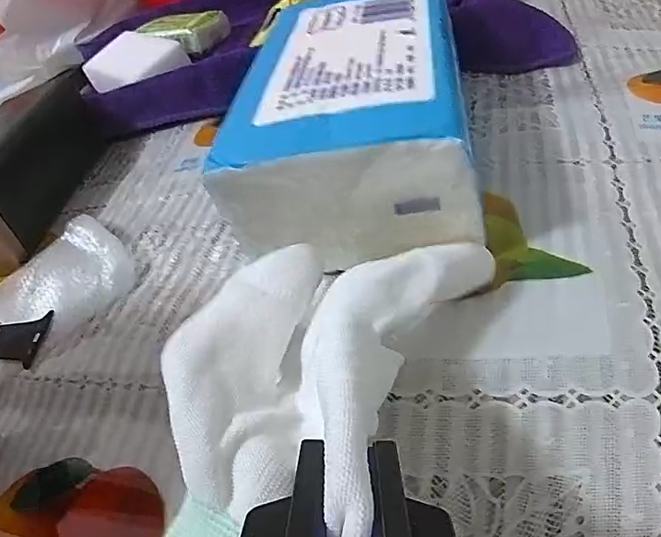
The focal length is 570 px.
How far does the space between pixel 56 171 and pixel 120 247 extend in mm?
97

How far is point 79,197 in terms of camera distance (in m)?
0.334

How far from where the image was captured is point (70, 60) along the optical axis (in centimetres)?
55.0

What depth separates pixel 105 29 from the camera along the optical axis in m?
0.505

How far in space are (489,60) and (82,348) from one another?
0.258m

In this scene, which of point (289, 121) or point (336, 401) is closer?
point (336, 401)

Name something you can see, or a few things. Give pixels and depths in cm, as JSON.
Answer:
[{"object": "tissue pack", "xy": [345, 117], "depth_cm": 18.5}, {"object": "white glove", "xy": [282, 366], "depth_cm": 14.4}]

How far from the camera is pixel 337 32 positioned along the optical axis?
9.37 inches

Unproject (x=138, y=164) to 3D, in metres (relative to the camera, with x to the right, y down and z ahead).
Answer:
(-0.121, -0.067, 0.341)

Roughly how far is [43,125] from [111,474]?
0.232 meters

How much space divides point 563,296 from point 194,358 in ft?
0.389

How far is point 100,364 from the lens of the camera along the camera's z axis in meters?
0.219

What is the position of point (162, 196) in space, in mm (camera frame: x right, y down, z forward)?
(-92, -40, 302)

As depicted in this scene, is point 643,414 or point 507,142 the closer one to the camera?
point 643,414

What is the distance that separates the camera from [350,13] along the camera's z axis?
9.94 inches

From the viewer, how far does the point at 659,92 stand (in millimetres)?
247

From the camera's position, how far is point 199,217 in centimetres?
27.5

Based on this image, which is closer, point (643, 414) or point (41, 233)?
point (643, 414)
